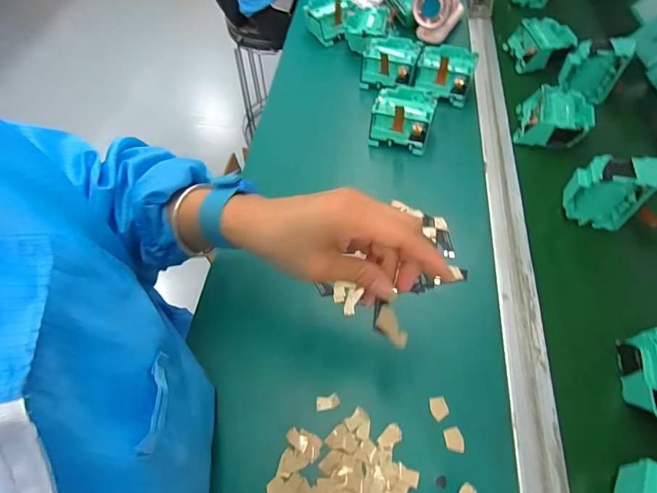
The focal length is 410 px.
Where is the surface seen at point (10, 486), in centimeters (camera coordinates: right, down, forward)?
(-11.5, 8.6, 14.6)

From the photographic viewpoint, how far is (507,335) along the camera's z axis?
37.9 cm

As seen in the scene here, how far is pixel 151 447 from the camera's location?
0.220 metres

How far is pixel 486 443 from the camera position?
1.092 feet

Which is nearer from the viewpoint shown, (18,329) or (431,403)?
(18,329)

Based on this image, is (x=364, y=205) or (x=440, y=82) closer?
(x=364, y=205)

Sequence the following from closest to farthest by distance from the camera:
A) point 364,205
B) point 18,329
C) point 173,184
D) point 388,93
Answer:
point 18,329, point 364,205, point 173,184, point 388,93

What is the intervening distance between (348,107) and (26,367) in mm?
607

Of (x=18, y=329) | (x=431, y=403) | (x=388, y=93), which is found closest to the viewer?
(x=18, y=329)

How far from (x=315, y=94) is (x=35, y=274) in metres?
0.592

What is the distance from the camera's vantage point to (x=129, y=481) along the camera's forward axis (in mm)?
207

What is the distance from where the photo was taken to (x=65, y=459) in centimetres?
17.9

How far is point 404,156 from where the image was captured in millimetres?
525

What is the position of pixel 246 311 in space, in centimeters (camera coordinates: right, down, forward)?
(-8.7, 6.8, 42.8)

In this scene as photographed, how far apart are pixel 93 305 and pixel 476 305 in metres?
0.328

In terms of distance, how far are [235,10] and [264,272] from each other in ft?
3.084

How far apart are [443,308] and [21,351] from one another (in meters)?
0.337

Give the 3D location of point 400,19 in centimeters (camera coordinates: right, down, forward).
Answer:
(11.9, -37.2, 66.0)

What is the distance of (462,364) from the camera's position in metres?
0.369

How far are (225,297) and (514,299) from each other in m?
0.292

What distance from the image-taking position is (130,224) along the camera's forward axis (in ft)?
1.057

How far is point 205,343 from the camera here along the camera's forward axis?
0.415 meters
